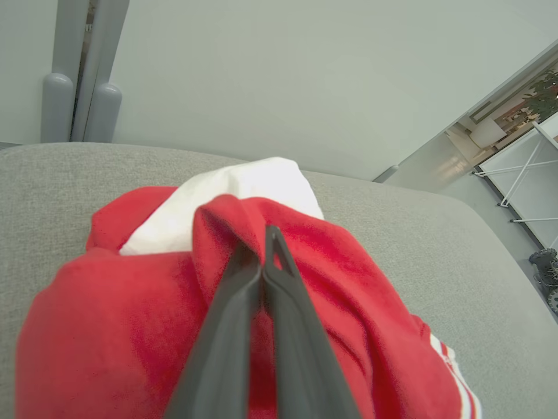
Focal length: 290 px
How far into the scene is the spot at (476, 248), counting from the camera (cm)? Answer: 66.0 centimetres or so.
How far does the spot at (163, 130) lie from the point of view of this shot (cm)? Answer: 56.3 centimetres from the camera.
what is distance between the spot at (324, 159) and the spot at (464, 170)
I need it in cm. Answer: About 326.3 centimetres.
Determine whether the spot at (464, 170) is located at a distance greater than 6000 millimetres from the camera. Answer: no
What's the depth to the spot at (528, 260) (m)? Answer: That's 2.676 metres.
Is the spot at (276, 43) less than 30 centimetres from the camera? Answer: no
